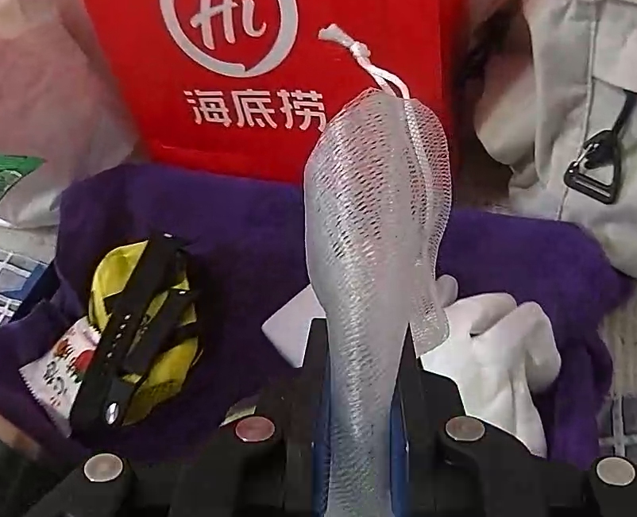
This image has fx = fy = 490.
Say which is nearer to the lens: the surface at x=633, y=330 or the surface at x=568, y=432.
Answer: The surface at x=568, y=432.
Estimate the camera's range to the surface at x=543, y=335.
Answer: Approximately 19.0 cm.
Checking: how far is the surface at x=119, y=54 from the surface at x=633, y=330?
Answer: Approximately 36.8 cm.
please estimate depth for the surface at x=506, y=248
Answer: Approximately 26.5 cm.
what is distance of the surface at x=119, y=54 to the camera
Answer: Approximately 28.7 cm.
What's the camera's distance to the surface at x=436, y=64?
Answer: Approximately 22.7 cm.
If you stretched a string from the surface at x=543, y=335 straight to the surface at x=568, y=432, how long would it be?
Answer: Approximately 5.0 cm.
Depth estimate for the surface at x=231, y=143, please.
Answer: Approximately 31.4 cm.
